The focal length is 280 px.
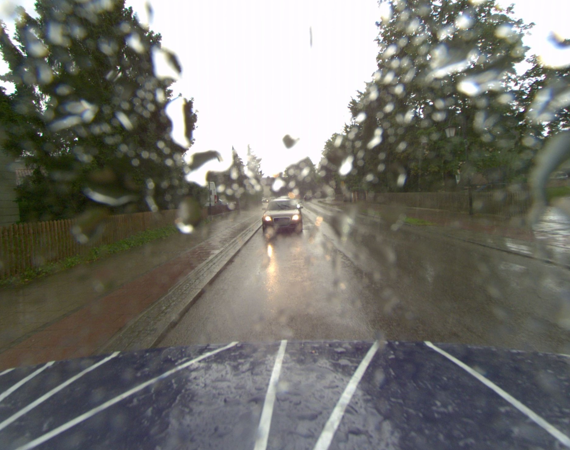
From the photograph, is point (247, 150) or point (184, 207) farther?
point (247, 150)

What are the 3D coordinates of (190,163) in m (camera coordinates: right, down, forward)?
(-5.44, -3.54, 15.81)

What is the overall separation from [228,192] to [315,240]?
85.5ft

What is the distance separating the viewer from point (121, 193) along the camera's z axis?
1096cm

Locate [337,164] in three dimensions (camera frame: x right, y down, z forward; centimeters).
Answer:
(782, -902, 4102)

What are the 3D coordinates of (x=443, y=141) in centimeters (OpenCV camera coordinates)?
(998, -532, 1724)

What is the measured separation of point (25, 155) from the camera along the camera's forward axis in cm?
795

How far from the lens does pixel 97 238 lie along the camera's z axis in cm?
750

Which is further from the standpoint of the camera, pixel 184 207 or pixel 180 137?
pixel 184 207

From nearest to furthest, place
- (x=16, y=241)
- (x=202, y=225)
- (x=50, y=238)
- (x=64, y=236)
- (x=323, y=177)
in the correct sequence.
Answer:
(x=16, y=241) < (x=50, y=238) < (x=64, y=236) < (x=202, y=225) < (x=323, y=177)

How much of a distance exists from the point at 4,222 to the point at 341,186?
33641mm

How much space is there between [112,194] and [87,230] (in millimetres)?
2533

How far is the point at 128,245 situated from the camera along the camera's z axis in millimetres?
8716

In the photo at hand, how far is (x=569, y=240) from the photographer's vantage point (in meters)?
7.27

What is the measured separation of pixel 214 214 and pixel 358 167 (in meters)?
15.2

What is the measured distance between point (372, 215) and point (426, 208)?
3.36 m

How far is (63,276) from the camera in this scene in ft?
20.1

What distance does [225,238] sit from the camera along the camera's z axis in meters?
10.9

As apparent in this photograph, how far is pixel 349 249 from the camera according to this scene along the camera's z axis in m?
8.41

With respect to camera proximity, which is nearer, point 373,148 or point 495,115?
point 495,115

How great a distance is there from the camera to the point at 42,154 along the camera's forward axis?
8305mm

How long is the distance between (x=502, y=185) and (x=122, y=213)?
36.0 m

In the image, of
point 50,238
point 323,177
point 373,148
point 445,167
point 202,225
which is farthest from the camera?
point 323,177
